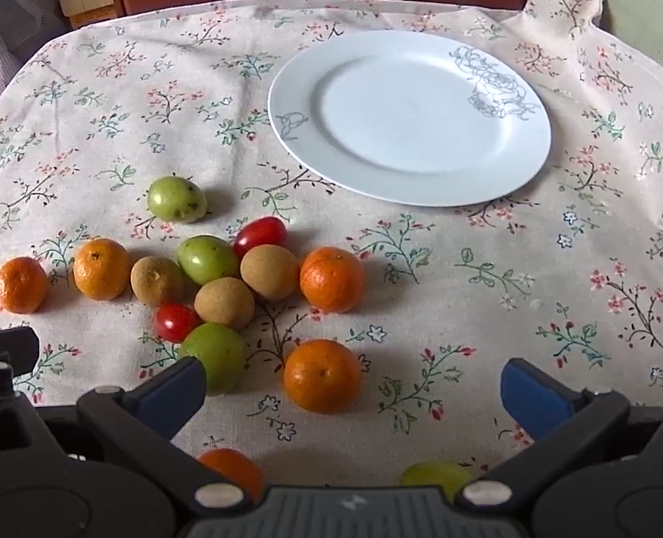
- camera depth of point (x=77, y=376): 207 mm.
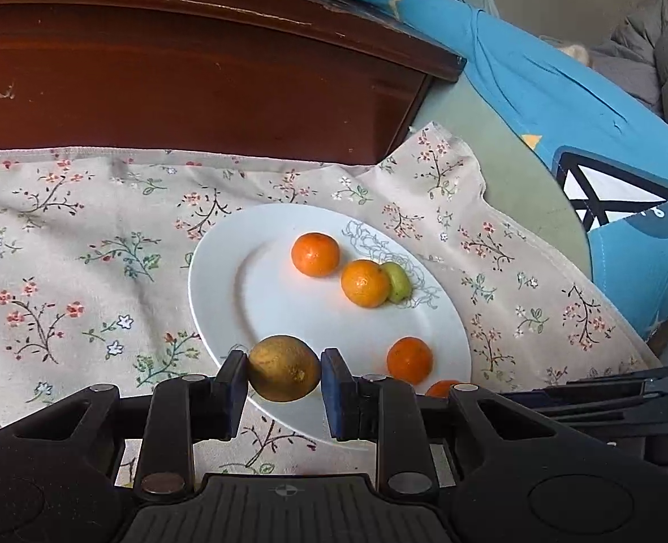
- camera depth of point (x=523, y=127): 337 mm.
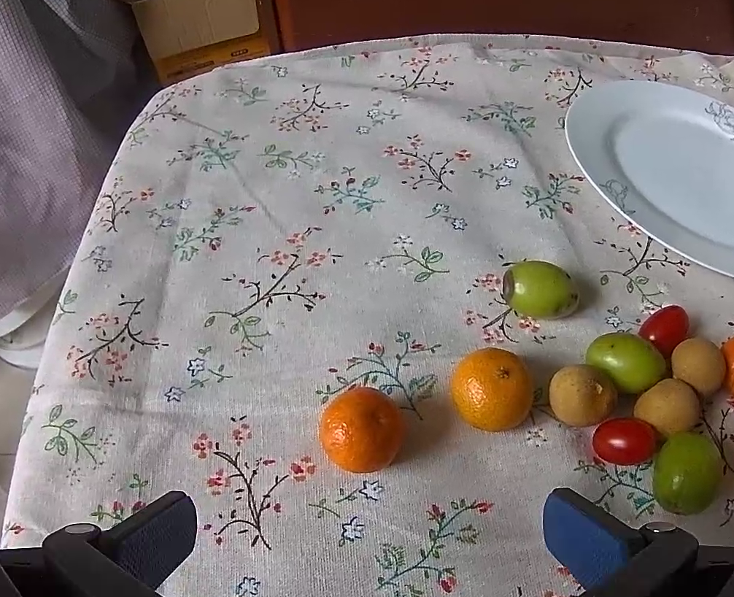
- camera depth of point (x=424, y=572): 183 mm.
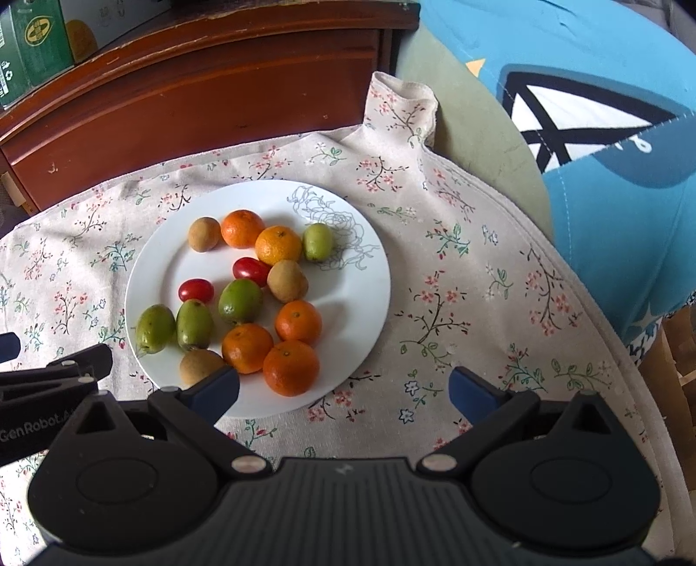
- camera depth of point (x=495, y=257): 214 mm.
